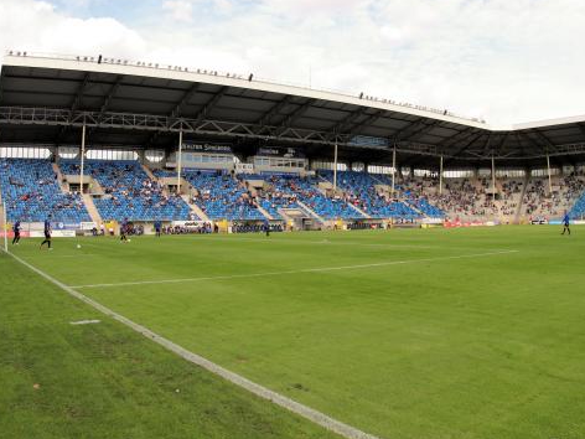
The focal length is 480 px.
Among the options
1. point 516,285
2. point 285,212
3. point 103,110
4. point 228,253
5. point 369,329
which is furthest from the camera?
point 285,212

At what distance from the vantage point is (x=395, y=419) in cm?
421

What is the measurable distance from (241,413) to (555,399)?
9.70ft

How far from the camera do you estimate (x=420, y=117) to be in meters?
65.7

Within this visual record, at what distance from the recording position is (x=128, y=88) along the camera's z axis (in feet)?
166

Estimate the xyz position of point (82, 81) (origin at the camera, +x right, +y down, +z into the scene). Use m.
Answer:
(-21.00, -13.83, 47.71)

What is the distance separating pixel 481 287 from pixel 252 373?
794cm

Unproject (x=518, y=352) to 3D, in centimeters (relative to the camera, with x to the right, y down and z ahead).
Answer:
(287, 169, 617)

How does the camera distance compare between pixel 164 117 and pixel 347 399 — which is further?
pixel 164 117

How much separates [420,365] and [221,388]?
2382mm

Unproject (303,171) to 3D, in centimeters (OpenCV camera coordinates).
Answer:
(169, -774, 7783)

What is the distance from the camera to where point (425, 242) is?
100.0 ft

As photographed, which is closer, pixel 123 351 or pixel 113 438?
pixel 113 438

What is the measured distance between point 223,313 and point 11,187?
55.1 m

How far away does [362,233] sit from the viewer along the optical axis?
47392 millimetres

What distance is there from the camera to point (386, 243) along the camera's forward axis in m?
29.5

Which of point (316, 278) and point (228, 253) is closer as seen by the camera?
point (316, 278)

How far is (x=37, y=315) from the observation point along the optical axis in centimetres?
912

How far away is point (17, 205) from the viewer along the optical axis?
169 feet

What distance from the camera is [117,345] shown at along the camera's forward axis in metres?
6.89

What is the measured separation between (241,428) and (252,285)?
8.71 meters

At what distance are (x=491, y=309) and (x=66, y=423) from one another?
739 cm

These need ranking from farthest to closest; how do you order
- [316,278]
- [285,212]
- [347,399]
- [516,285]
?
[285,212], [316,278], [516,285], [347,399]
